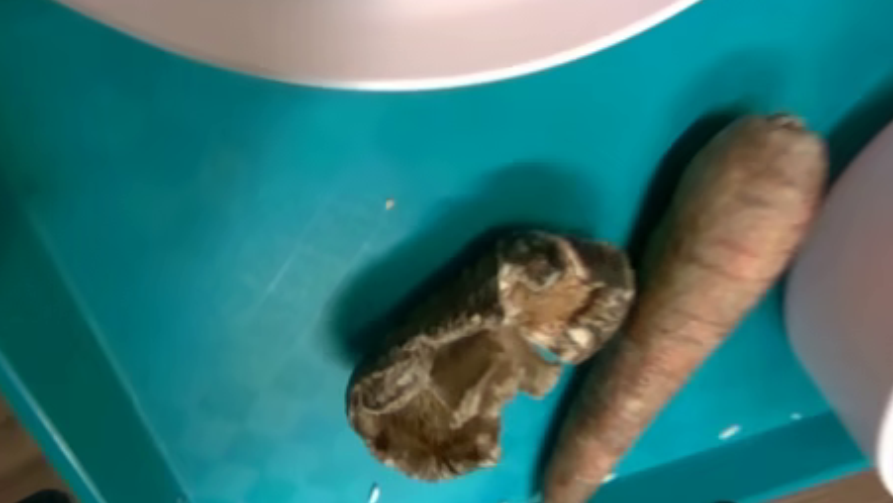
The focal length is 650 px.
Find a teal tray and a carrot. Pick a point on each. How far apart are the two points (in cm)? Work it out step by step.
Teal tray: at (129, 197), depth ≈ 12.4 cm
Carrot: at (731, 230), depth ≈ 12.8 cm
Offset across the image ≈ 11.9 cm
Depth offset = 12.8 − 12.4 = 0.4 cm
Straight-line distance = √(offset across the image² + depth offset²) = √(11.9² + 0.4²) = 11.9 cm
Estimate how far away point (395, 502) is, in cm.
18.8
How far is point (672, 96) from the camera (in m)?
0.14
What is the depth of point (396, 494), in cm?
18.6
